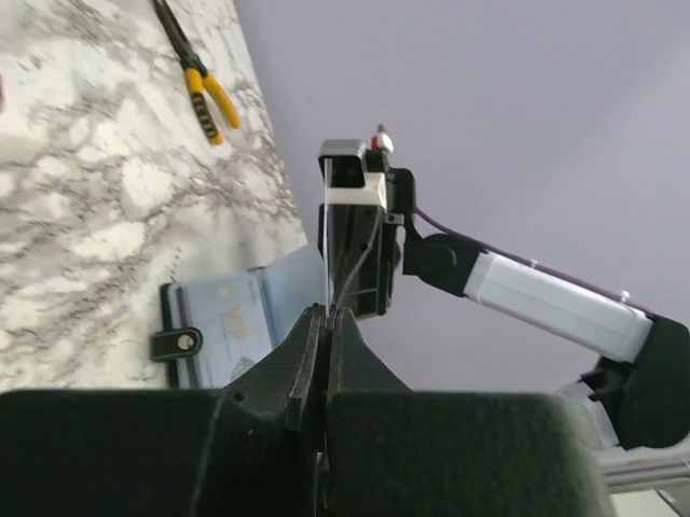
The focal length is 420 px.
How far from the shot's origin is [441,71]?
0.685 meters

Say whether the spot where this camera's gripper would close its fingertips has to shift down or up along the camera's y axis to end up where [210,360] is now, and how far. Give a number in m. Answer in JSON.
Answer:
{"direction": "down", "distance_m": 0.053}

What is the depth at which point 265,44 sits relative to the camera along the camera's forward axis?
0.728 metres

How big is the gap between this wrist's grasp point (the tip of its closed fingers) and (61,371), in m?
0.187

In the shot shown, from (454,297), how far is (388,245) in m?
0.388

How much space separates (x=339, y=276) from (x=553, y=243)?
498mm

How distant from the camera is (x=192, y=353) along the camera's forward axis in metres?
0.298

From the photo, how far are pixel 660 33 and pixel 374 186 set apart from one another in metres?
0.552

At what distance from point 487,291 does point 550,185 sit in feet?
1.148

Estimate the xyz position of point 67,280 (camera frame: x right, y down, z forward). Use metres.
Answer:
(-0.174, 0.010, 0.259)

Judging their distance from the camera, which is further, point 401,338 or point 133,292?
point 401,338

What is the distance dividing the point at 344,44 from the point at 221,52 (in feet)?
0.713

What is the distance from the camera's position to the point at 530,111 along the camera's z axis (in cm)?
67.1

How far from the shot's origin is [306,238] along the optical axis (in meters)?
0.743

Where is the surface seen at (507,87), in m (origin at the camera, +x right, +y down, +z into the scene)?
(0.254, -0.282, 0.671)

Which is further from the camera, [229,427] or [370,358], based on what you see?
[370,358]

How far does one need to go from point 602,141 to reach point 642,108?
2.73 inches

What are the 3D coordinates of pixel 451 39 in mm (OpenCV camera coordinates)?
(165, -360, 673)

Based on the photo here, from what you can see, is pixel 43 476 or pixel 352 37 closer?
pixel 43 476

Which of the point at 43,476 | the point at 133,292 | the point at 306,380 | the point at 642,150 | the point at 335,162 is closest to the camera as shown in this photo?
the point at 43,476

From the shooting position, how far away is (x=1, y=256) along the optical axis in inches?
8.82

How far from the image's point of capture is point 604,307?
1.361ft

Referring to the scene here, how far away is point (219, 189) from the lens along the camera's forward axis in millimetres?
482

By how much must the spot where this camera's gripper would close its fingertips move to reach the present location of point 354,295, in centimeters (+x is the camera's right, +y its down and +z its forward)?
(1.2, 0.9, 22.5)

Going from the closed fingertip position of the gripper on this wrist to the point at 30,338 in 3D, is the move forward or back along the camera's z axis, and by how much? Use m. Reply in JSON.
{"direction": "forward", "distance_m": 0.078}

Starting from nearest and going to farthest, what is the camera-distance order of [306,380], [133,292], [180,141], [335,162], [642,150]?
[306,380] < [133,292] < [335,162] < [180,141] < [642,150]

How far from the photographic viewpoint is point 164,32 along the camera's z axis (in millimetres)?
452
